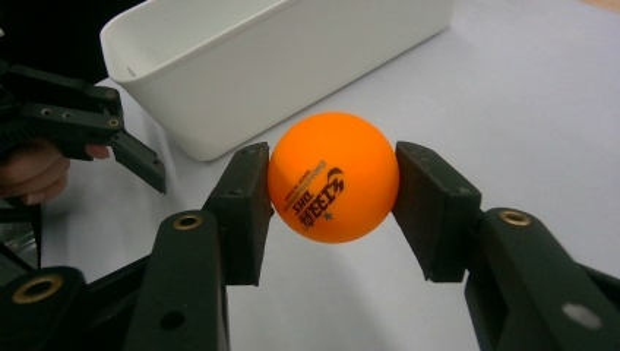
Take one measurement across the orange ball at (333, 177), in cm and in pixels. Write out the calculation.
Real size ≈ 4.0 cm
Edges: (333, 111), (333, 242)
Apparent size = 242 - 111 = 131 px
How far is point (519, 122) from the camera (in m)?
0.22
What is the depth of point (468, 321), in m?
0.16
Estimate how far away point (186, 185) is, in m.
0.26
